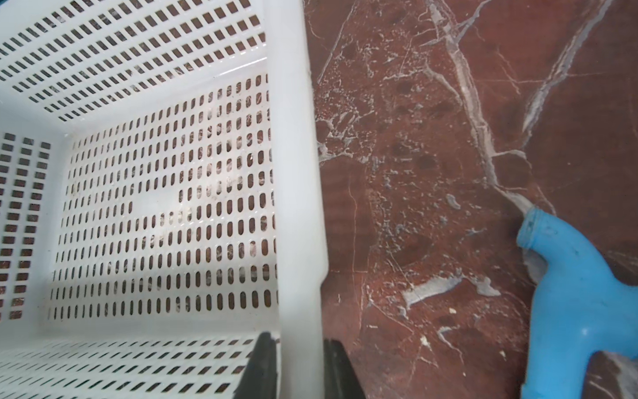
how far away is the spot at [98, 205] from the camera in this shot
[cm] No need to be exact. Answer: ~27 centimeters
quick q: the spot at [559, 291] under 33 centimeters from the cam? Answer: yes
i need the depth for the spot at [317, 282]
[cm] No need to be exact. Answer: ~9 centimeters
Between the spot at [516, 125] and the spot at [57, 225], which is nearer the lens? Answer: the spot at [516, 125]
